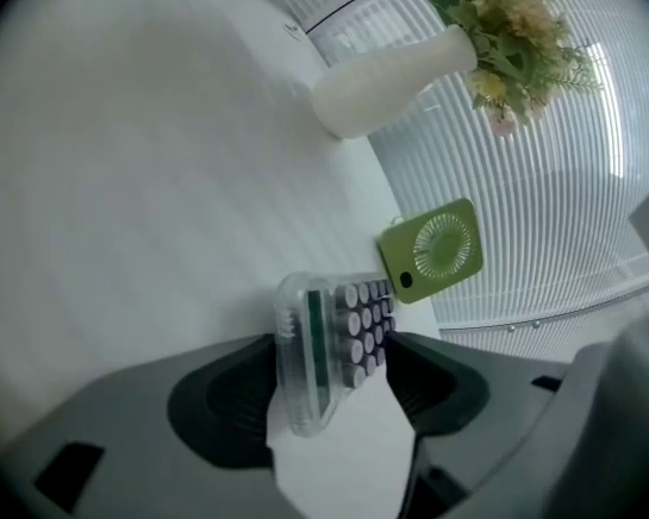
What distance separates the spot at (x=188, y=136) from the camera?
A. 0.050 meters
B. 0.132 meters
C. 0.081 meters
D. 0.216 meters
C
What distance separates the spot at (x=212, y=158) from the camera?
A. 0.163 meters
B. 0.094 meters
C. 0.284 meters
B
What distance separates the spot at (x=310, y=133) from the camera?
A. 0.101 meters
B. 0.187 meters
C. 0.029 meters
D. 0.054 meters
B
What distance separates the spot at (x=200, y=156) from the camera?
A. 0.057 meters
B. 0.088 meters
B
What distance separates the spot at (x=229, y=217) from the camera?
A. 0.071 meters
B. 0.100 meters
B
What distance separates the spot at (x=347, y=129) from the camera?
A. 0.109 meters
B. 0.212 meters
B
